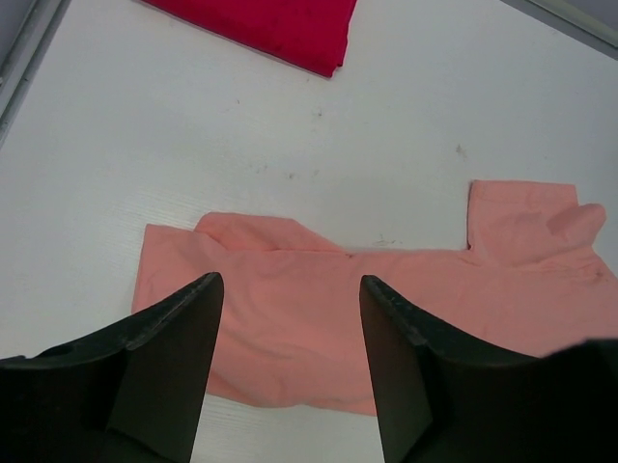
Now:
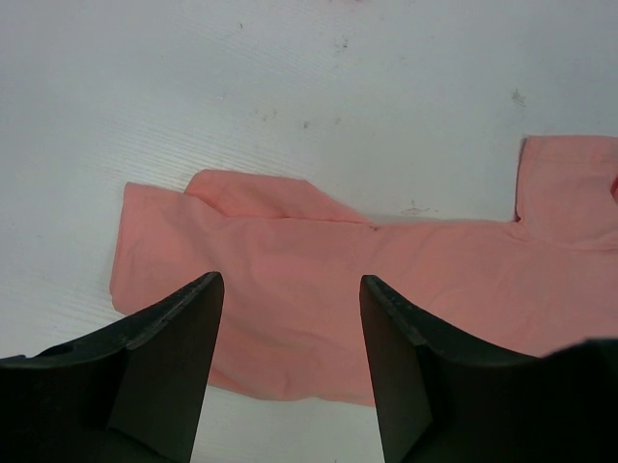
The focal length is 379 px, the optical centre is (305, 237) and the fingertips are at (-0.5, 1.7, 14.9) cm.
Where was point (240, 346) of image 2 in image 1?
[239, 358]
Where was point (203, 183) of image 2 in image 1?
[209, 223]
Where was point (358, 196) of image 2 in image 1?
[336, 230]
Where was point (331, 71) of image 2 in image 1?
[310, 134]
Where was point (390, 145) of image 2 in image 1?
[360, 190]
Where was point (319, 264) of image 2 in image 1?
[305, 287]
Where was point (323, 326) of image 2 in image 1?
[311, 340]
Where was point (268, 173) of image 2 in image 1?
[262, 214]
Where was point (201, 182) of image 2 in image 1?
[207, 222]
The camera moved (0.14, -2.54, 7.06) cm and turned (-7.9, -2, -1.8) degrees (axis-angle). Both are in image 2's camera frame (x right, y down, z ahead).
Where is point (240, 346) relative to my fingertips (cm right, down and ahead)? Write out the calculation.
In image 1: (239, 358)
Lens distortion: small
With the camera's turn undone = (239, 358) rotated by (7.9, 2, 1.8) degrees = (252, 300)
Shift in y = 300 − 346 = -46 px
Pixels from centre = 300 − 237 = 63 px
Depth = (focal length × move down − pixels from centre × move ahead) / shift = (379 × (-2.54) − 63 × 7.06) / (-46) = (-962.66 − 444.78) / (-46) = -1407.44 / (-46) = 30.6 cm
Right of the camera = (x − centre x) × depth / focal length = (240 − 305) × 30.6 / 379 = -5.2 cm
Down from the camera = (y − centre y) × depth / focal length = (346 − 237) × 30.6 / 379 = 8.8 cm
Offset = (right, down, depth) − fingertips = (-5.2, 8.8, 30.6) − (-0.5, 1.7, 14.9) = (-4.7, 7.1, 15.7) cm
Would the fingertips close on that exact spot? no
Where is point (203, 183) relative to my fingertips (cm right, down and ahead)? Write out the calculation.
In image 1: (209, 223)
Lens distortion: small
With the camera's turn undone = (209, 223) rotated by (7.9, 2, 1.8) degrees = (223, 168)
Shift in x = 223 − 203 = 20 px
Pixels from centre = 223 − 305 = -82 px
Depth = (focal length × move right − pixels from centre × move ahead) / shift = (379 × 0.14 − (-82) × 7.06) / 20 = (53.06 − (-578.92)) / 20 = 631.98 / 20 = 31.6 cm
Right of the camera = (x − centre x) × depth / focal length = (203 − 305) × 31.6 / 379 = -8.5 cm
Down from the camera = (y − centre y) × depth / focal length = (183 − 237) × 31.6 / 379 = -4.5 cm
Offset = (right, down, depth) − fingertips = (-8.5, -4.5, 31.6) − (-0.5, 1.7, 14.9) = (-8.0, -6.2, 16.7) cm
Would the fingertips close on that exact spot? no
